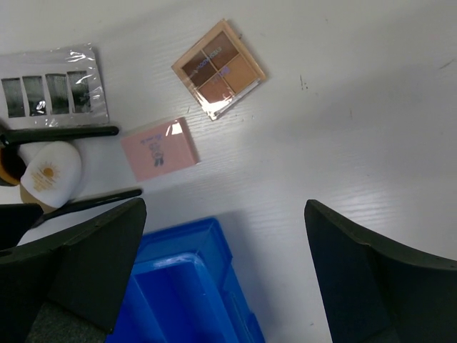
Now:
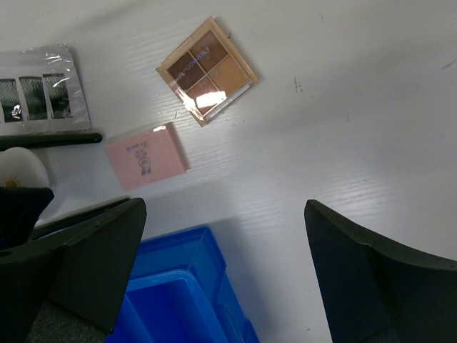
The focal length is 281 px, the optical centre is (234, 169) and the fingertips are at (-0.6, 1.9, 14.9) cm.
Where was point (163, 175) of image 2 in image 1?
[175, 167]
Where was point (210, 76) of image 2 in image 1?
[221, 73]
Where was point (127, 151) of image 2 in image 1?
[142, 143]
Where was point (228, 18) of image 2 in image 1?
[240, 21]
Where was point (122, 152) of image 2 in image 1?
[137, 145]
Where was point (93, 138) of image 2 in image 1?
[110, 131]
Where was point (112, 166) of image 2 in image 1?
[127, 158]
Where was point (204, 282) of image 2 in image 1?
[211, 268]
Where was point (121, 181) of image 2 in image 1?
[135, 172]
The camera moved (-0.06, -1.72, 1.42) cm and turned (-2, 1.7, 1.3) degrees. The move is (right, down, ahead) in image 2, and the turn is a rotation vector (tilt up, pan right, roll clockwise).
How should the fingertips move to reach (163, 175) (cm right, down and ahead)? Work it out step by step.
Same point in image 1: (175, 167)
Lens distortion: small
Without the rotation = (175, 167) rotated by (2, -1.7, -1.3) degrees = (166, 159)
Disparity in y = 159 - 175 = -16 px
Pixels from centre = 159 - 169 = -10 px
Depth = (focal length * move down - pixels from centre * move ahead) / disparity = (281 * (-1.72) - (-10) * 1.42) / (-16) = (-483.32 - (-14.2)) / (-16) = -469.12 / (-16) = 29.3 cm
Right of the camera = (x - centre x) * depth / focal length = (163 - 234) * 29.3 / 281 = -7.4 cm
Down from the camera = (y - centre y) * depth / focal length = (175 - 169) * 29.3 / 281 = 0.6 cm
From the fingertips = (right, down, depth) - fingertips = (-7.4, 0.6, 29.3) - (-0.6, 1.9, 14.9) = (-6.8, -1.3, 14.4) cm
Between the fingers? no
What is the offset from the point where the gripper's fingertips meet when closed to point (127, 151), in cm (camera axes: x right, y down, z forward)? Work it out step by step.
Same point in image 1: (142, 143)
Lens distortion: small
Without the rotation = (142, 143) rotated by (2, -1.7, -1.3) degrees = (132, 135)
Disparity in y = 135 - 151 = -16 px
Pixels from centre = 135 - 169 = -34 px
Depth = (focal length * move down - pixels from centre * move ahead) / disparity = (281 * (-1.72) - (-34) * 1.42) / (-16) = (-483.32 - (-48.28)) / (-16) = -435.04 / (-16) = 27.2 cm
Right of the camera = (x - centre x) * depth / focal length = (127 - 234) * 27.2 / 281 = -10.4 cm
Down from the camera = (y - centre y) * depth / focal length = (151 - 169) * 27.2 / 281 = -1.7 cm
From the fingertips = (right, down, depth) - fingertips = (-10.4, -1.7, 27.2) - (-0.6, 1.9, 14.9) = (-9.8, -3.6, 12.3) cm
Between the fingers? no
